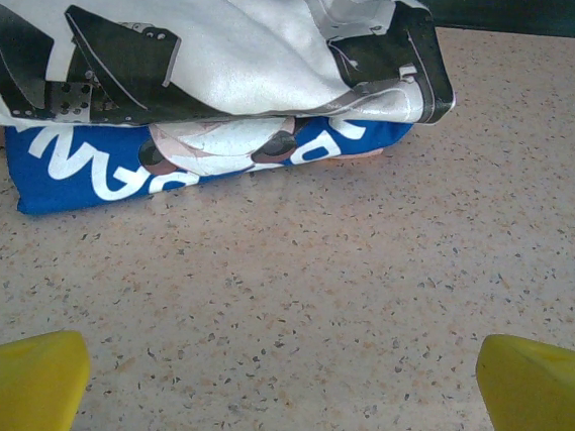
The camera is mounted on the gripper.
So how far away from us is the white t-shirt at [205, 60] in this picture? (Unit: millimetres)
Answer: roughly 167 mm
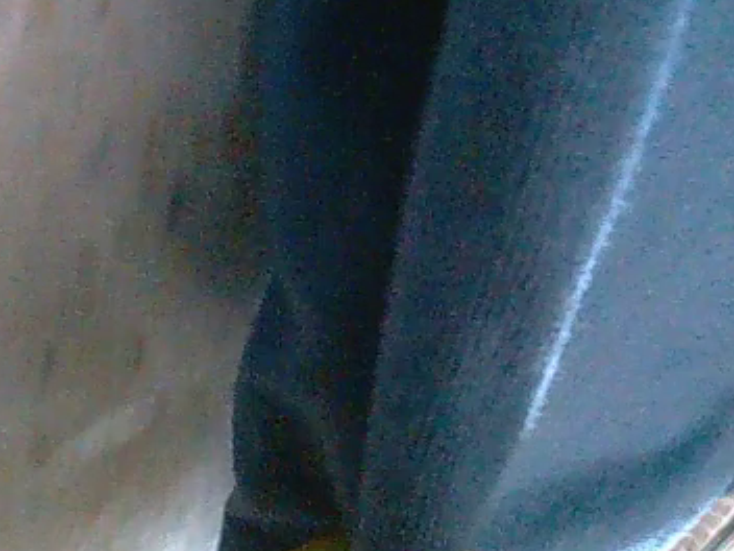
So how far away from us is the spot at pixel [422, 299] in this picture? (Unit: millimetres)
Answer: roughly 64 mm
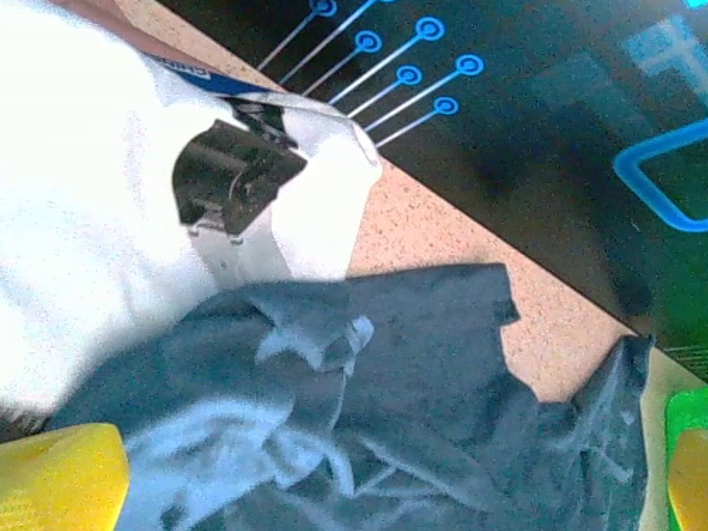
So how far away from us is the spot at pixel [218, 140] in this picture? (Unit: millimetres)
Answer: roughly 248 mm
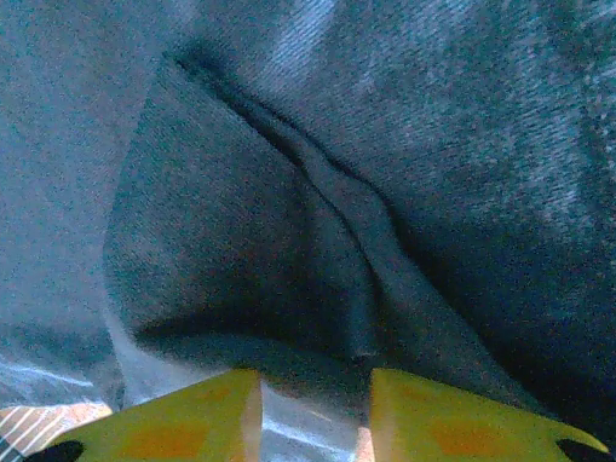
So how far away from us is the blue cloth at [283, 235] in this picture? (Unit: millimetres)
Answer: roughly 91 mm
